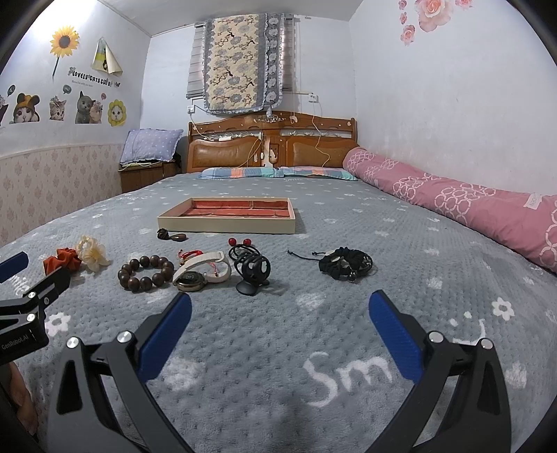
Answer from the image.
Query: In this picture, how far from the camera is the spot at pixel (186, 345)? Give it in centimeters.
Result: The camera is 16.6cm from the spot at pixel (186, 345).
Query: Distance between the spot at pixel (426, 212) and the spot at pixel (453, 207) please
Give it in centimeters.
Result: They're about 12.3cm apart.
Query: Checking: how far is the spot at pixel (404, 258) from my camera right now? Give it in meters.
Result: About 0.340m.
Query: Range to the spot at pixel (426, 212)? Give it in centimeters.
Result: The spot at pixel (426, 212) sits about 68.4cm away.
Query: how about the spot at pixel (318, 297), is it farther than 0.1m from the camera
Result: Yes
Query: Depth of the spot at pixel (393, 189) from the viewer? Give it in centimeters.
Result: That's 102.8cm.
